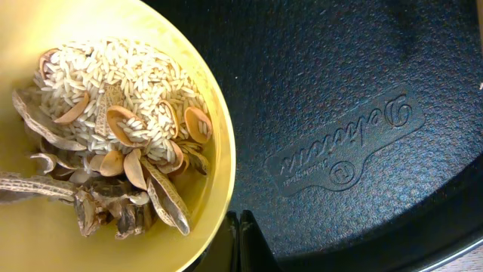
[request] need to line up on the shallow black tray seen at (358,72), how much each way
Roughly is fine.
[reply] 6 centimetres to the right; 5 centimetres up
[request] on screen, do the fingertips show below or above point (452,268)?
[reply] above
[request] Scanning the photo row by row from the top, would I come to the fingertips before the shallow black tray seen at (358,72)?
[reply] no
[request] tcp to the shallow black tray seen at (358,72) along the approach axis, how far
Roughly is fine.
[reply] 5 centimetres
